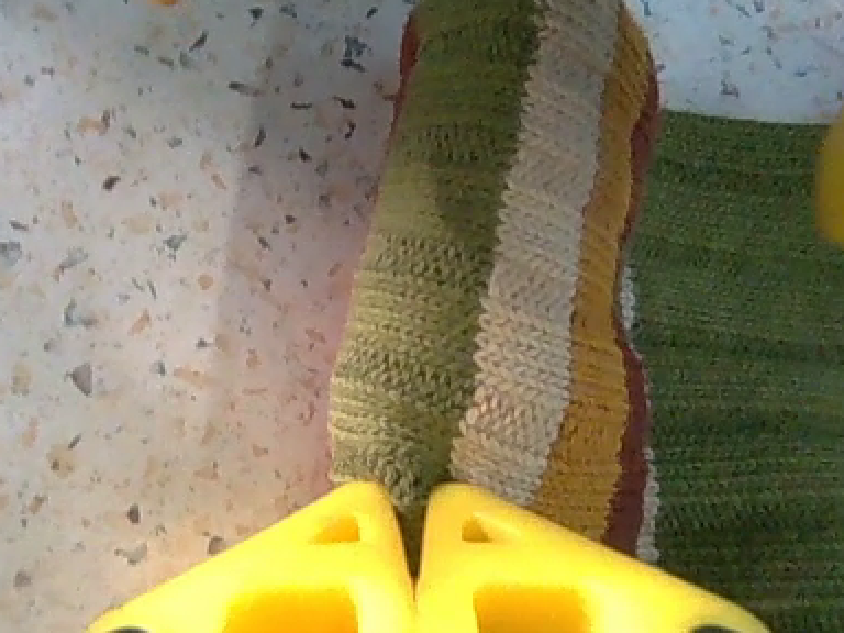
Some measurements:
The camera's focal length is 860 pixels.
Which way to the roll at column 513, row 275 from the tool tip, left or right?
right
From the end effector's own viewpoint, up or down to point at the roll at column 513, row 275?
up
For this image, determine the depth of the olive sock at column 733, row 341.
12.7 cm
